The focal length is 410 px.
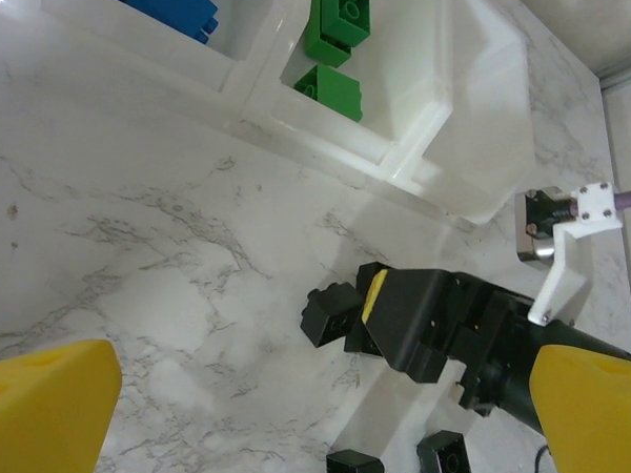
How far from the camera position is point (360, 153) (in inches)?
11.19

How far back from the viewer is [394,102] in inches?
12.02

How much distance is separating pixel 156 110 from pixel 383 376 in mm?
237

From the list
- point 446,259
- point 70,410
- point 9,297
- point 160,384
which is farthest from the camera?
point 446,259

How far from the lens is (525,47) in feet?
1.241

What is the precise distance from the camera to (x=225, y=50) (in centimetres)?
27.2

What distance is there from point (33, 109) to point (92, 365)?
0.182 meters

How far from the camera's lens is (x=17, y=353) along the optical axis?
186mm

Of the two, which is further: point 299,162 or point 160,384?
point 299,162

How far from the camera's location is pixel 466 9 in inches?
13.83

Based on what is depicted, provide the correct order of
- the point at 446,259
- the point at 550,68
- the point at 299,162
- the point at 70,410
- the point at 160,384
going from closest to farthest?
the point at 70,410 → the point at 160,384 → the point at 299,162 → the point at 446,259 → the point at 550,68

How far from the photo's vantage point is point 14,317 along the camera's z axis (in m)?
0.188

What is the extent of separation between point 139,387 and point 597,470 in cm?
20.1

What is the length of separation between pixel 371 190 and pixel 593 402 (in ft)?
0.889

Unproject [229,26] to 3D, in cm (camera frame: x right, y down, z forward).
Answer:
(-5.9, -14.3, 28.0)

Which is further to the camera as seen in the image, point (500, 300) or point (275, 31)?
point (275, 31)

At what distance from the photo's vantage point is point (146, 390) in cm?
21.3

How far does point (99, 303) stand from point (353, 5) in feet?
0.860

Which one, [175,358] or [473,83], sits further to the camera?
[473,83]

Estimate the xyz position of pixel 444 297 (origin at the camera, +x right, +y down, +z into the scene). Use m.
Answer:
(0.067, 0.032, 0.214)

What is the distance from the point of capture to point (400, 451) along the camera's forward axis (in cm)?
29.7

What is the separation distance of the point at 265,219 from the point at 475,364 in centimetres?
15.4

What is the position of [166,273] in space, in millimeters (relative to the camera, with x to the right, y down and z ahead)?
(-83, 21, 231)
